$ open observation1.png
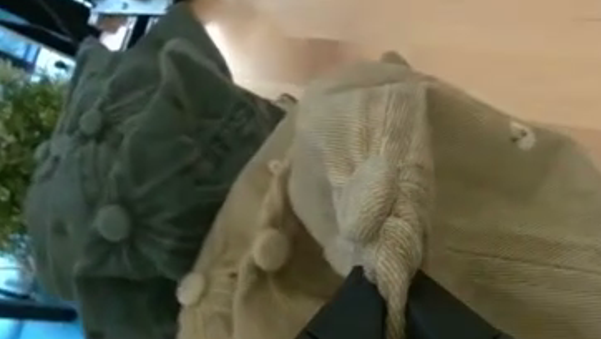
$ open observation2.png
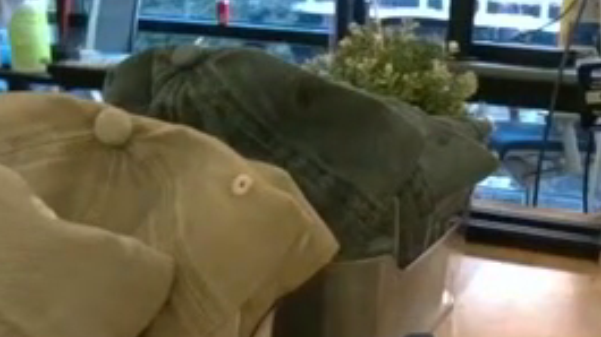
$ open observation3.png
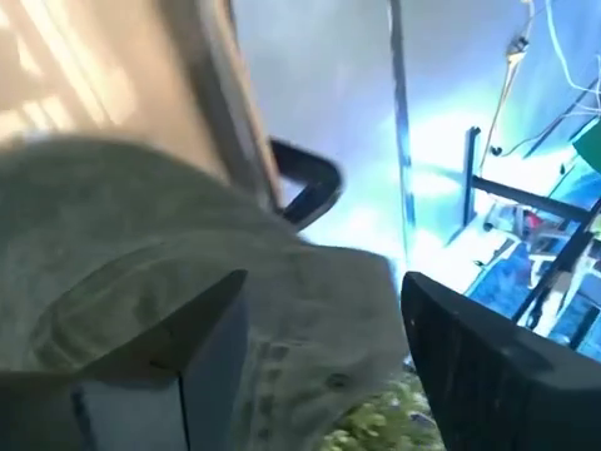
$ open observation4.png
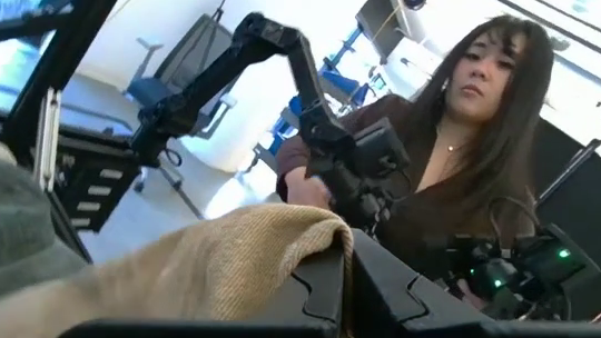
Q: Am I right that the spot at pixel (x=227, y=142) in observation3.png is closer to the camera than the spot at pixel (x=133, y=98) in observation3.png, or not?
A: Nope.
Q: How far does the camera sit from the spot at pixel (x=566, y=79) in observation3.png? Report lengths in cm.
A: 303 cm, roughly.
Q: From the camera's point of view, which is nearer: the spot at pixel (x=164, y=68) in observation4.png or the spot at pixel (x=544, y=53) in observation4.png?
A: I'd say the spot at pixel (x=544, y=53) in observation4.png.
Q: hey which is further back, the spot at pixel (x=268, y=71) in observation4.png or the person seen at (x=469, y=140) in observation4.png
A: The spot at pixel (x=268, y=71) in observation4.png sits farther back.
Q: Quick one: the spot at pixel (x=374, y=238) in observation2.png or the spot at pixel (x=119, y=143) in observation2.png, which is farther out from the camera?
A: I'd go with the spot at pixel (x=374, y=238) in observation2.png.
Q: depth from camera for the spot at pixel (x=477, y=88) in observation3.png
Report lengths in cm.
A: 220 cm.
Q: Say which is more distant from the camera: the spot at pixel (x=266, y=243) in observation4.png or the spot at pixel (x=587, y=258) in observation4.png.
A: I think the spot at pixel (x=587, y=258) in observation4.png.
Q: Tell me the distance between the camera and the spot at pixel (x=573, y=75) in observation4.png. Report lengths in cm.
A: It's about 354 cm away.
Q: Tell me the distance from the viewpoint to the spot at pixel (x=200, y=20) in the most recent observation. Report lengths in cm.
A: Somewhere near 258 cm.
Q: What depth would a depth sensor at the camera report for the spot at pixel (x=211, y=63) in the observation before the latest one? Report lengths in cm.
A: 23 cm, roughly.
